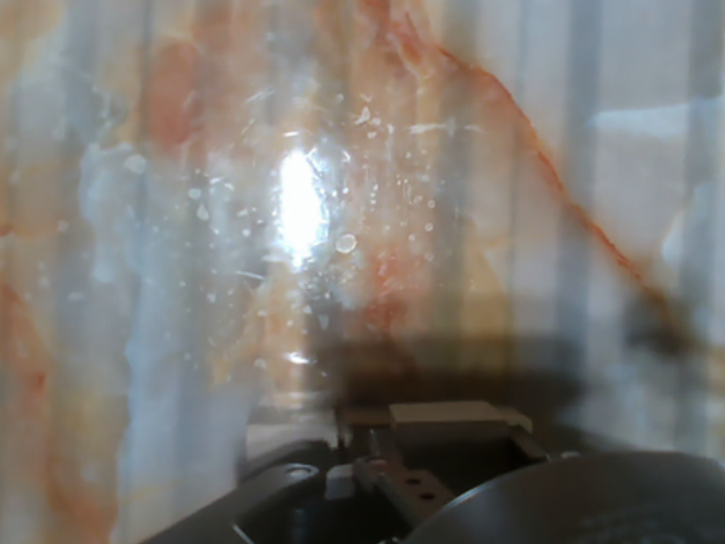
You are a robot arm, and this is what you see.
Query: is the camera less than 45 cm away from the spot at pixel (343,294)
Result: yep
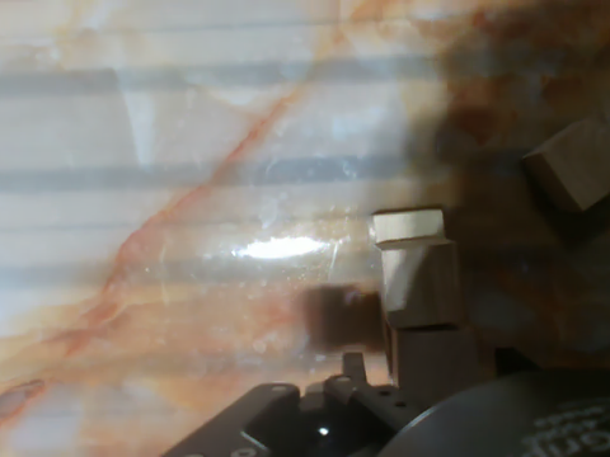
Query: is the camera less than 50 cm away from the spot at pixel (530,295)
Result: yep
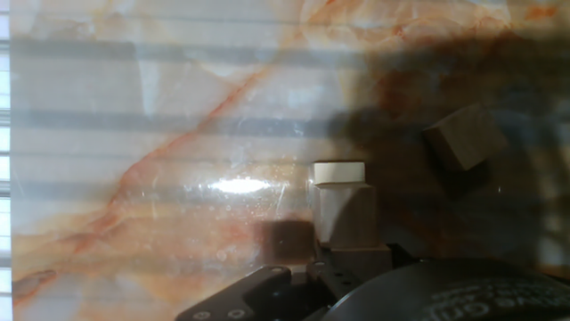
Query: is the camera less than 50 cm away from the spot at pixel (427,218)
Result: yep
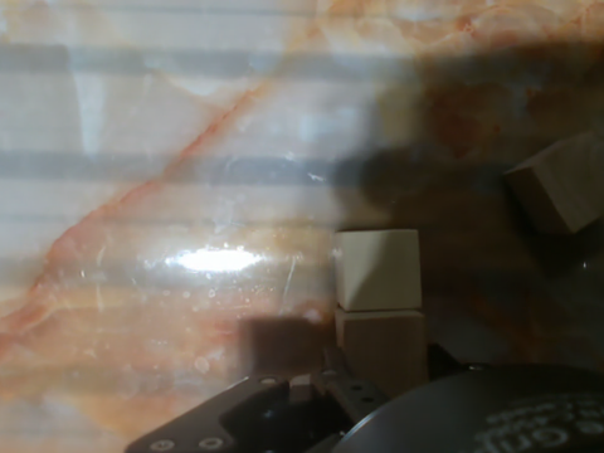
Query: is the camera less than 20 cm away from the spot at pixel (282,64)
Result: nope
